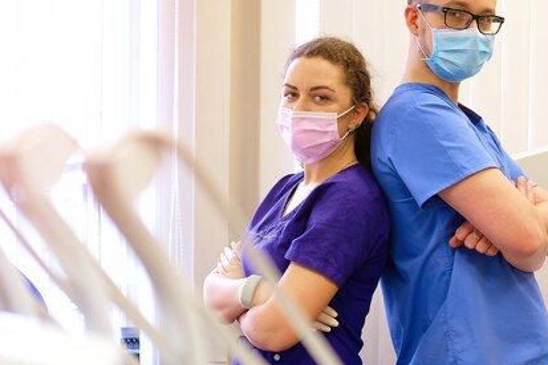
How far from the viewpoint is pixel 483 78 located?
8.68 feet

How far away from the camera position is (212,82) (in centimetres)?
254

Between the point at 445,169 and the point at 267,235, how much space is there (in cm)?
33

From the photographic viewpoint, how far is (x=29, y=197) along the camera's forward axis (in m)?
0.32

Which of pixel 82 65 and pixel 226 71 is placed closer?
pixel 82 65

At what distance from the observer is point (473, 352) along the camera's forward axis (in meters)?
1.47

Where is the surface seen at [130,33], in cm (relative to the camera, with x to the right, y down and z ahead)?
(-35, -36, 229)

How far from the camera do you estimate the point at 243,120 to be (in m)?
2.67

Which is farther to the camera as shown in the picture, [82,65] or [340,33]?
[340,33]

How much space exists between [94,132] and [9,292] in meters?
1.83

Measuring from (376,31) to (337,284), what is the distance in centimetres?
131

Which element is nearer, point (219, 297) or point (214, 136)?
point (219, 297)

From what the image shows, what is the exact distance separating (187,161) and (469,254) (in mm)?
1204

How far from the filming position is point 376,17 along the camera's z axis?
8.59 feet

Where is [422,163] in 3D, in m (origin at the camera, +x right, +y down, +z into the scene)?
(0.24, -0.03, 1.49)

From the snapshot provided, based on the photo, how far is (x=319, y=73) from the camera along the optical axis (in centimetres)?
163

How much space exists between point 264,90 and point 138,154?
2.32 m

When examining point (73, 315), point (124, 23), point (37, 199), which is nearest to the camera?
point (37, 199)

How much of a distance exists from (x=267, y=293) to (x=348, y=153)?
1.04ft

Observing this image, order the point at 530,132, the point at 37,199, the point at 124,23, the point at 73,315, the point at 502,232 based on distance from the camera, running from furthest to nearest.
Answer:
1. the point at 530,132
2. the point at 124,23
3. the point at 73,315
4. the point at 502,232
5. the point at 37,199

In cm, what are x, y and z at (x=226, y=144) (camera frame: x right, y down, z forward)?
(-13, -10, 255)

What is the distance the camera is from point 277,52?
261 centimetres

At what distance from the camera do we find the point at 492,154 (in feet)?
5.31
